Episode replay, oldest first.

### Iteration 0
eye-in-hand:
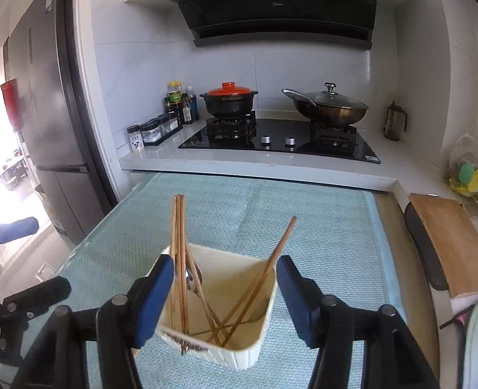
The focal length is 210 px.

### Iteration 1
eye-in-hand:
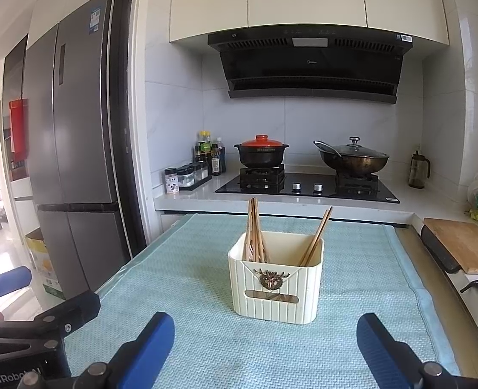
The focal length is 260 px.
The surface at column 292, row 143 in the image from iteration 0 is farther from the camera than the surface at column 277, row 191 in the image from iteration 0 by 111 millimetres.
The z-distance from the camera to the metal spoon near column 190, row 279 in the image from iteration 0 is 286 millimetres.
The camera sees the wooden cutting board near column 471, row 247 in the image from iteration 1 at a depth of 474 millimetres.
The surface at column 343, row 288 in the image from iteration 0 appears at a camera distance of 341 millimetres.
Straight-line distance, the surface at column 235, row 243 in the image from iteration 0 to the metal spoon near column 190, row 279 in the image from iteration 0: 190 millimetres.
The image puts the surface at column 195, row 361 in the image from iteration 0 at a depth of 247 millimetres.
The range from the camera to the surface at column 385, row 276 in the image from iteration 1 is 539 millimetres.
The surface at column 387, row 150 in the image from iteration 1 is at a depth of 1274 millimetres.
